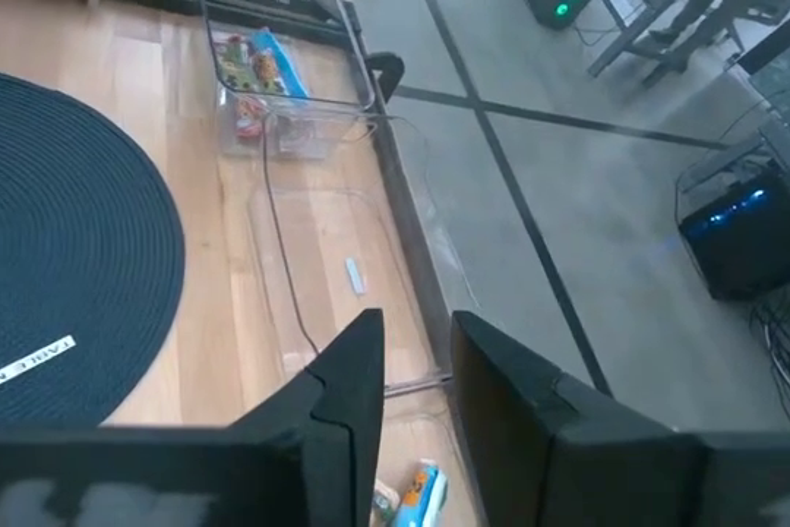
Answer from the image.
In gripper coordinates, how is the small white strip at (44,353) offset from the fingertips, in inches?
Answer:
Left by 9.8 in, down by 5.0 in, forward by 7.8 in
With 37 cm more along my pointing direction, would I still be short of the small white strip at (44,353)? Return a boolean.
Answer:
False
